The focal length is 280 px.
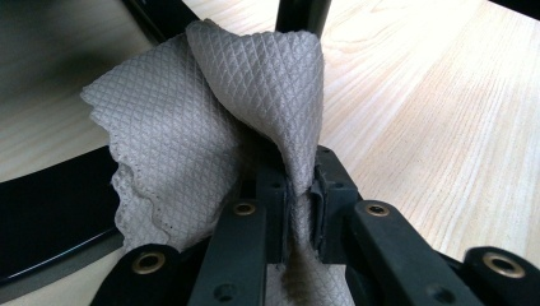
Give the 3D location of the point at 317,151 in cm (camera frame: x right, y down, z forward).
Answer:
(1.8, -0.1, 10.3)

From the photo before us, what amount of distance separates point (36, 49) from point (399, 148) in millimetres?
216

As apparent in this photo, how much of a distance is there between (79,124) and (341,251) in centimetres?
13.2

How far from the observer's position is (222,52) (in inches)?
3.50

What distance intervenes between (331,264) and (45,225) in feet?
0.333

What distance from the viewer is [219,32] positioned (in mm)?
92

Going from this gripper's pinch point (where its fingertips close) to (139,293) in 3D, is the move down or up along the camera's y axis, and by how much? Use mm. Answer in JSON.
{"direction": "down", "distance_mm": 18}

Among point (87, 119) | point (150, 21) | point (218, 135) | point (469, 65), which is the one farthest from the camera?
point (469, 65)

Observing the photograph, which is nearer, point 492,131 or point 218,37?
point 218,37

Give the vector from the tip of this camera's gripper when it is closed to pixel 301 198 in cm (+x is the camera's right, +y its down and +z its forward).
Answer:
(0.0, 0.6, -2.8)

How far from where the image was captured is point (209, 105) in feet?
0.365

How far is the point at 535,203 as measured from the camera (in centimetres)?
14.4

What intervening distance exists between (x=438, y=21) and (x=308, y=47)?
243mm

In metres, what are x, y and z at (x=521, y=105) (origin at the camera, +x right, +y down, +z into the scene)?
(0.179, -0.034, 0.195)

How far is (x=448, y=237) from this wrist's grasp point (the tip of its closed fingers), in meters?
0.080

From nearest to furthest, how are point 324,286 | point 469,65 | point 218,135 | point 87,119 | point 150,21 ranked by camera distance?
point 324,286
point 218,135
point 87,119
point 150,21
point 469,65

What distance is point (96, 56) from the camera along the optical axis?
0.533ft

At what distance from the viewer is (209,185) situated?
0.105 metres

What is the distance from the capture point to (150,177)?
9.9 centimetres

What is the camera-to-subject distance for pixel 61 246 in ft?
0.311

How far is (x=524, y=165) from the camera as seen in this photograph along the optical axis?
0.524 feet

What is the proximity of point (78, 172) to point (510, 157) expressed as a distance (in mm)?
227

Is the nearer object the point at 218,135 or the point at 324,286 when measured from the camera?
the point at 324,286

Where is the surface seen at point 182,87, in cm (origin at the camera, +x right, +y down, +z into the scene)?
(-3.5, -2.7, 11.1)

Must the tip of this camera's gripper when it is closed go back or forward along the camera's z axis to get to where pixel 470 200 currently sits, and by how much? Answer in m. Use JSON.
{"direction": "forward", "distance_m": 0.026}

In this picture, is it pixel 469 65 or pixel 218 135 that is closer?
pixel 218 135

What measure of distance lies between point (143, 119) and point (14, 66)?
106mm
